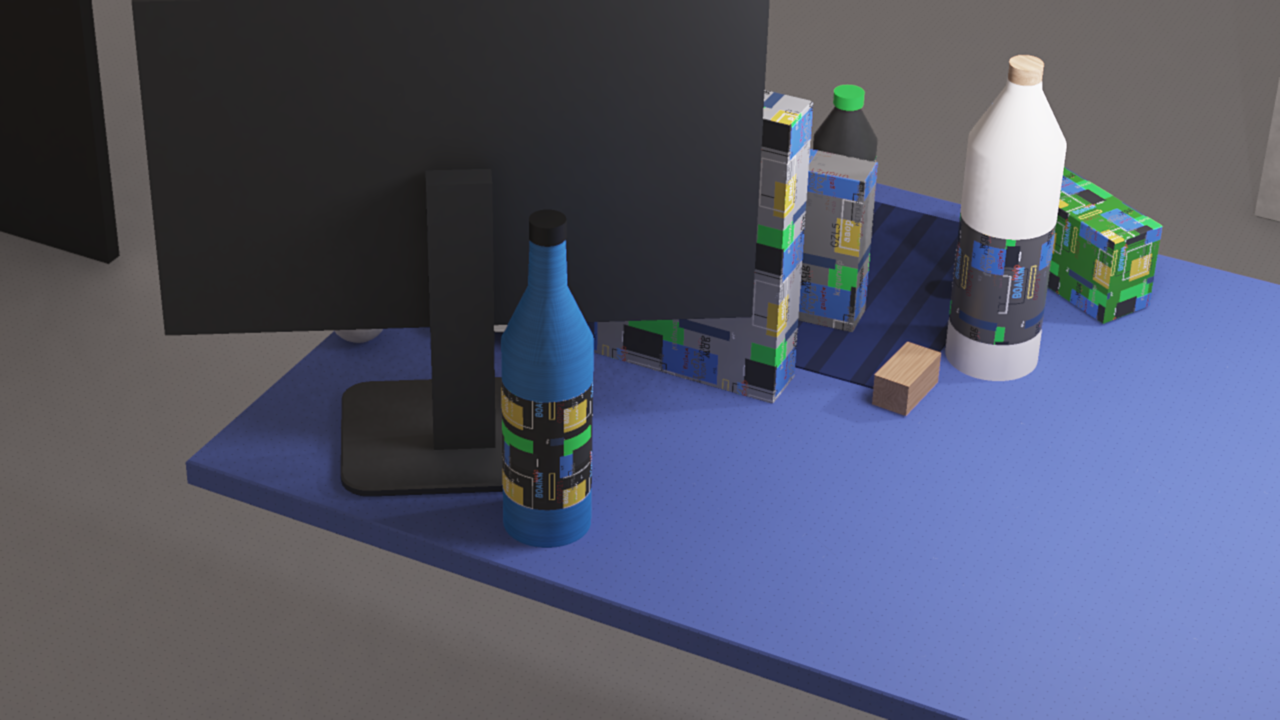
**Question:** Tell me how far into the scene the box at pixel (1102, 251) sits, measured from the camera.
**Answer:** 2.38m

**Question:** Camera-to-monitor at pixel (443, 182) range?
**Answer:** 2.05m

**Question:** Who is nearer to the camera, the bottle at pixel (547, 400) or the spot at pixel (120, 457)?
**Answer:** the bottle at pixel (547, 400)

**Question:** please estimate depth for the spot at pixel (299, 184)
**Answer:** 2.07m

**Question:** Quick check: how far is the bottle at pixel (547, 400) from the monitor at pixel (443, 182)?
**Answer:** 0.20m

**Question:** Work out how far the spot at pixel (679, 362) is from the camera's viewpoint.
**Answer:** 2.31m

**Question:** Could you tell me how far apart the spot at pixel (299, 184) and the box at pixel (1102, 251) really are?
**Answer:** 0.80m

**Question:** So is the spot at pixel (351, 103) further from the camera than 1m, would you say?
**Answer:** yes

